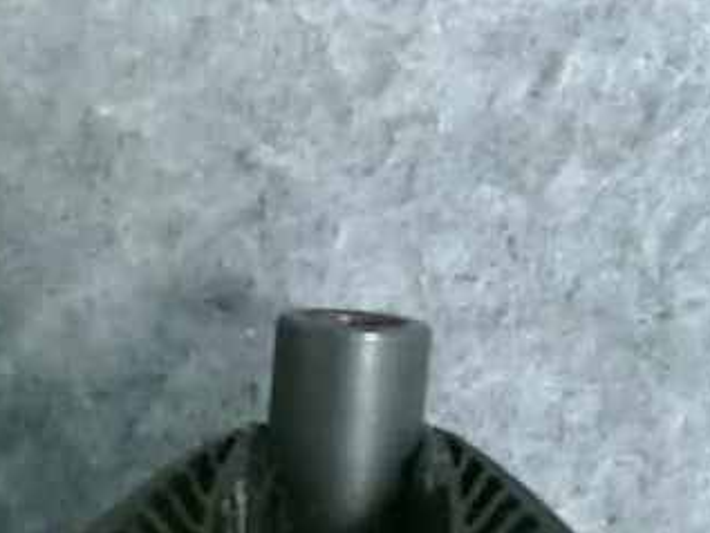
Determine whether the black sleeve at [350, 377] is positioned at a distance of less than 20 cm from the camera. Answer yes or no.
yes

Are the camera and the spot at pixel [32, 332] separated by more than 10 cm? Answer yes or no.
yes

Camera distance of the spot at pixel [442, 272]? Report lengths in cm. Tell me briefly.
Estimated at 16.7 cm.

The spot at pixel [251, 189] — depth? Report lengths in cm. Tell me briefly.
Close to 17.3 cm.

